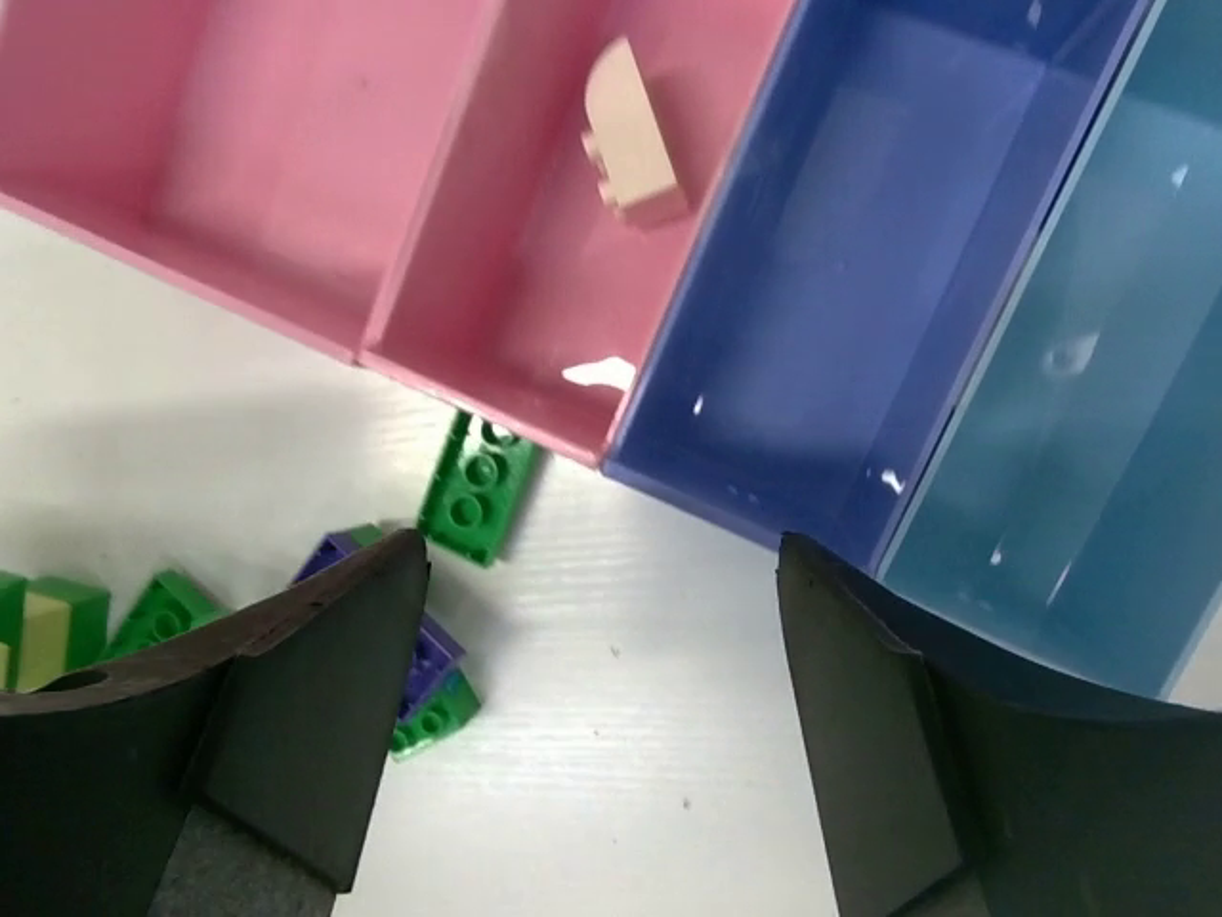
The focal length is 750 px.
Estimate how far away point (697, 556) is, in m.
0.266
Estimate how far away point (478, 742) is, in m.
0.287
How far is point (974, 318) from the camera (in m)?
0.189
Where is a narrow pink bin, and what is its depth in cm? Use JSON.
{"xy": [363, 172], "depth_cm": 27.6}
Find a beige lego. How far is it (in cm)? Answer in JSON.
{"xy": [638, 186], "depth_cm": 22.6}
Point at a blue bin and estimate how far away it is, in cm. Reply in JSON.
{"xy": [919, 125], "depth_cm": 24.1}
